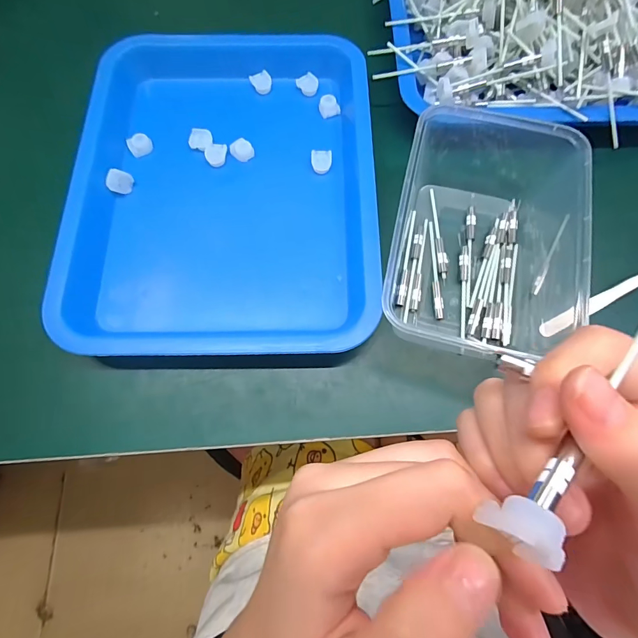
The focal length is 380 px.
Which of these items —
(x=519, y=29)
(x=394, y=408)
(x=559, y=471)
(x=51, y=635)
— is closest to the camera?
(x=559, y=471)

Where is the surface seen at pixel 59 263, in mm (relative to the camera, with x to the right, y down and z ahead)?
(-178, -38, 257)

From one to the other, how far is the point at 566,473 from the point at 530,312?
0.663 ft

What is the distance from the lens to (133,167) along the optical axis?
31.6 cm

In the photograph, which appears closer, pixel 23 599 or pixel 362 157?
pixel 362 157

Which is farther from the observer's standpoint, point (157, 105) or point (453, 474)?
point (157, 105)

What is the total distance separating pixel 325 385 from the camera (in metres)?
0.259

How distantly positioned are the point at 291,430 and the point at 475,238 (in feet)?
0.652

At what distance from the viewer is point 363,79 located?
0.312 metres

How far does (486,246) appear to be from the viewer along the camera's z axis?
28.8cm

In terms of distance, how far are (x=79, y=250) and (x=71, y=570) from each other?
98.0 centimetres

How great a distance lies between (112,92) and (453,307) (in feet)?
1.052

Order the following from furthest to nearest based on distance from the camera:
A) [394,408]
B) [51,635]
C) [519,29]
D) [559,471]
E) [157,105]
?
1. [51,635]
2. [157,105]
3. [519,29]
4. [394,408]
5. [559,471]

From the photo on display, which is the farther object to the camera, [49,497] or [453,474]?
[49,497]

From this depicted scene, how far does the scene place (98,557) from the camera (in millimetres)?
930

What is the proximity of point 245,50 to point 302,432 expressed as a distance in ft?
1.089

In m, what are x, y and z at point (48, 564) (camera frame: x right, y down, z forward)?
(-0.621, 0.563, 0.862)

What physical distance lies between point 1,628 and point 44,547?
16.6cm

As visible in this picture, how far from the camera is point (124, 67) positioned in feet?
1.033

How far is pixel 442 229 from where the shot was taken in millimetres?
294

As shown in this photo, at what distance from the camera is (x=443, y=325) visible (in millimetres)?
270

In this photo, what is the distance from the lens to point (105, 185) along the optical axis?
0.295 m

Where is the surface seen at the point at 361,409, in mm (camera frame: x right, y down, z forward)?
(29, 61, 253)
